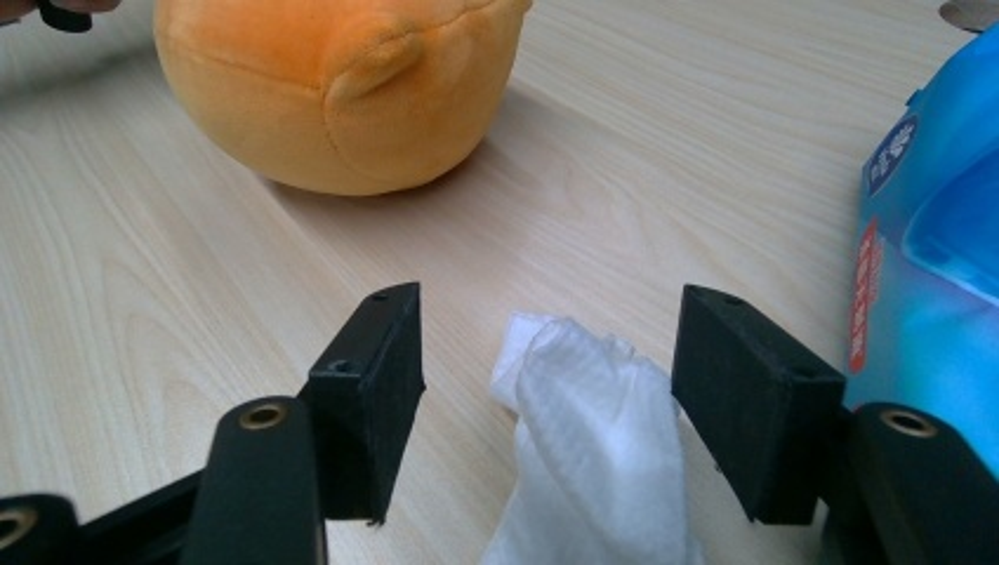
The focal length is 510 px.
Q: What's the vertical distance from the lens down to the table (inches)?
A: 6.2
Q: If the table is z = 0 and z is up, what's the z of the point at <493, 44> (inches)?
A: 2.5
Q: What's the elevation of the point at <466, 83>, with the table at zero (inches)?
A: 2.2
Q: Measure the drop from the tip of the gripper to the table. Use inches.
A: 2.5
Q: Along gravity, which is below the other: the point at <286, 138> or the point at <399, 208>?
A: point at <399, 208>
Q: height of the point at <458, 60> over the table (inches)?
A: 2.6
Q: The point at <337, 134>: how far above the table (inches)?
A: 2.1
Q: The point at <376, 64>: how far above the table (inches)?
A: 3.0
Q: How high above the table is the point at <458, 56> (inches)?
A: 2.6
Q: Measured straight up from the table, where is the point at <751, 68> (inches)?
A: 0.0
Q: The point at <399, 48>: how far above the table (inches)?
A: 3.1
